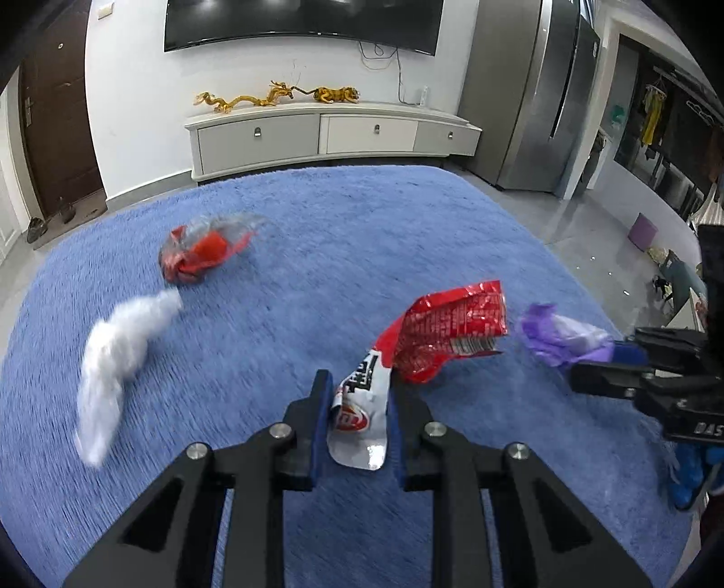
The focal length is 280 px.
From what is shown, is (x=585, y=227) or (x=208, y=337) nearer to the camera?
(x=208, y=337)

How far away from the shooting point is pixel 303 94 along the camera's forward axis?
113.3 centimetres

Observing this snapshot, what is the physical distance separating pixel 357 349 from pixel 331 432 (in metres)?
0.050

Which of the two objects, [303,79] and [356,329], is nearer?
[356,329]

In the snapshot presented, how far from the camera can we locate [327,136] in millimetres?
1195

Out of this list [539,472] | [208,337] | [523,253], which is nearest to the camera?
[539,472]

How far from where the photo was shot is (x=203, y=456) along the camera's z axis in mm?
63

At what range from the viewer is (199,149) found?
0.931 metres

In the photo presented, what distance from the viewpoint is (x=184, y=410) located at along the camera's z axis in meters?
0.113

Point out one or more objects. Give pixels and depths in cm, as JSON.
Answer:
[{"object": "crinkled red-and-white foil snack wrapper", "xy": [410, 358], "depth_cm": 11.9}, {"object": "fluffy blue rug", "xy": [316, 253], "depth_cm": 19.9}]

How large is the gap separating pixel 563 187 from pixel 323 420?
2816 mm

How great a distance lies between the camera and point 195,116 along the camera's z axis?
0.979 metres

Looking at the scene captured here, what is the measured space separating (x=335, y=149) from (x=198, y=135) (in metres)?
0.692

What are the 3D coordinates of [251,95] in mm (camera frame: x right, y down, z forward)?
(-551, -1084, 1058)

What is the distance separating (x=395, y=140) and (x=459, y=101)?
848mm

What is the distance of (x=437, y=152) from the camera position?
5.083 feet

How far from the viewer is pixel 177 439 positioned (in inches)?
4.04

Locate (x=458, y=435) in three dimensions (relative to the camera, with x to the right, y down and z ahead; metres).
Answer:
(0.031, 0.040, 0.075)
